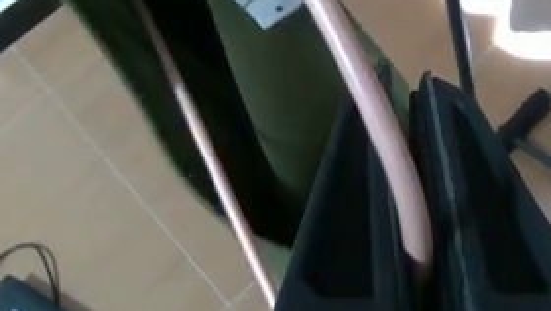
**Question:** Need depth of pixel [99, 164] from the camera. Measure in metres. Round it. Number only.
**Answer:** 1.45

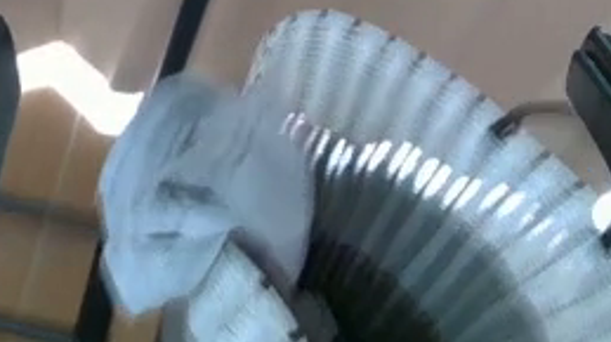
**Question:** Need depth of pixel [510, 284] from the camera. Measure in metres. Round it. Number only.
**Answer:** 0.77

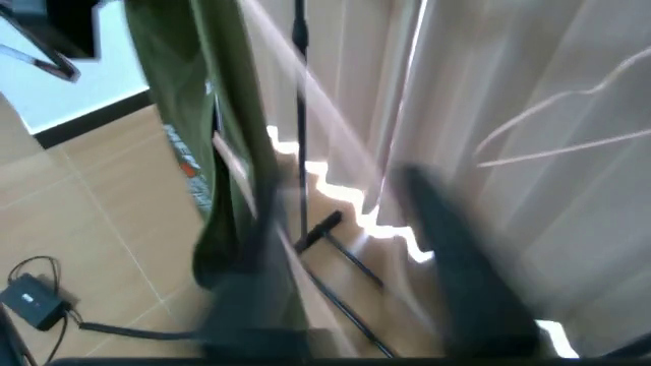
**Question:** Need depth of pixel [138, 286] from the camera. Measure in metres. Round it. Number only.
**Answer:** 1.12

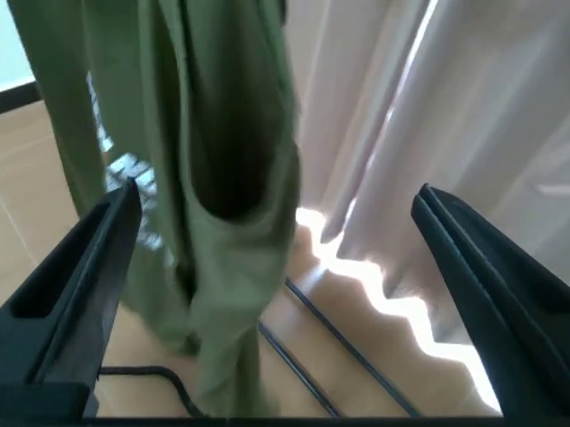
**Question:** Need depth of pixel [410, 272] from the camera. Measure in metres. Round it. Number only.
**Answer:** 1.07

